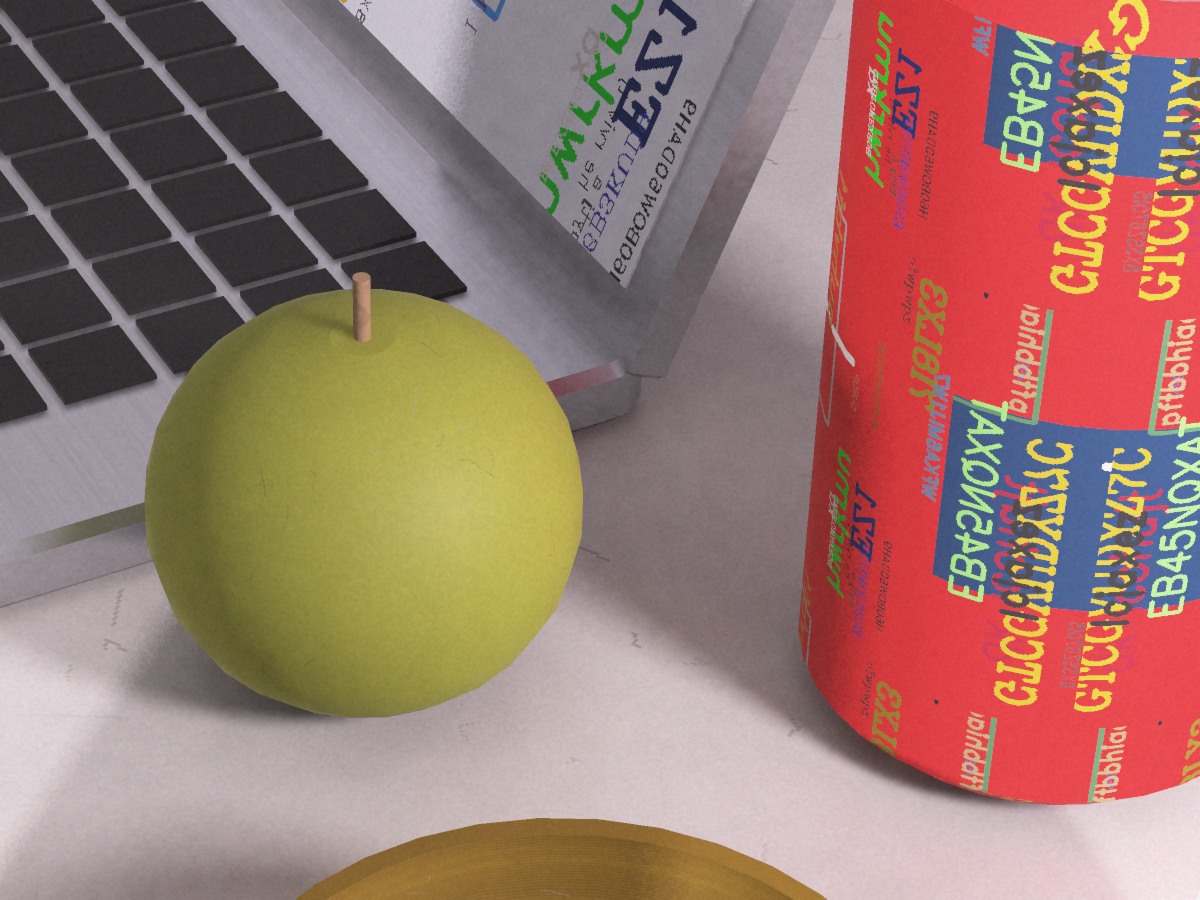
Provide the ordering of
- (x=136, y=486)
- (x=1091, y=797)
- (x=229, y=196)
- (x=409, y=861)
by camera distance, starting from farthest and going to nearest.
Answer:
(x=229, y=196) → (x=136, y=486) → (x=1091, y=797) → (x=409, y=861)

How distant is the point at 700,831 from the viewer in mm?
469

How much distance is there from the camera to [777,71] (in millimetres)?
522

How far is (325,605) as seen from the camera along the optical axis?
45.1 cm

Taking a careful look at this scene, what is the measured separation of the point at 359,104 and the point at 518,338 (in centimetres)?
8.1

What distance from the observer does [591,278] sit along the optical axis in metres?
0.55

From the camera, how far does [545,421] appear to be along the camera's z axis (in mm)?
467

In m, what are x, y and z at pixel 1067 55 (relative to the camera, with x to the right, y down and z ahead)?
(0.057, -0.048, 0.397)

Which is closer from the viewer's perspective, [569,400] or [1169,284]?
[1169,284]

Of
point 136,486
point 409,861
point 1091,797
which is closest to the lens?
point 409,861

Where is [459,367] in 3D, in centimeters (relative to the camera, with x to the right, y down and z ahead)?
(-2.0, -1.2, 46.1)

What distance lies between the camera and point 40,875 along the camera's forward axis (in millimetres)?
458

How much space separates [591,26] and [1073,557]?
6.22 inches

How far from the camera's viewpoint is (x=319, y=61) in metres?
0.62

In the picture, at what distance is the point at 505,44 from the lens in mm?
575

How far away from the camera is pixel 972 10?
0.40 metres

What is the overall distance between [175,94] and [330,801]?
0.599ft

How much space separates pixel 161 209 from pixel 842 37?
155 mm

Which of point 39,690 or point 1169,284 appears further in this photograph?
point 39,690

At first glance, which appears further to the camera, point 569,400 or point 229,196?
point 229,196

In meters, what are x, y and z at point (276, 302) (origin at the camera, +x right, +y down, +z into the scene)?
(-0.055, -0.025, 0.551)

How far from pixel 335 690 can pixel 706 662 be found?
0.214 feet
